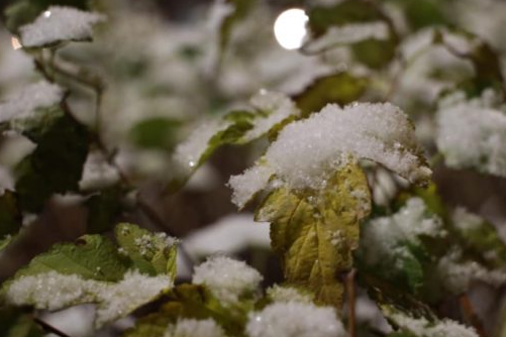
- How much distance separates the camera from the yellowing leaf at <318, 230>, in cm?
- approx. 27.9 cm
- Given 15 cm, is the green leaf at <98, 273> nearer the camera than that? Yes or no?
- no
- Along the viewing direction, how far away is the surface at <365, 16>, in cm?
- approx. 39.6 cm
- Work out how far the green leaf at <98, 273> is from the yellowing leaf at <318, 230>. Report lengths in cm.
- approx. 7.4 cm
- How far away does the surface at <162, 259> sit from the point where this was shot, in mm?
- approx. 292 mm
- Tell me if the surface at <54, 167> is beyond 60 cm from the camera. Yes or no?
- no
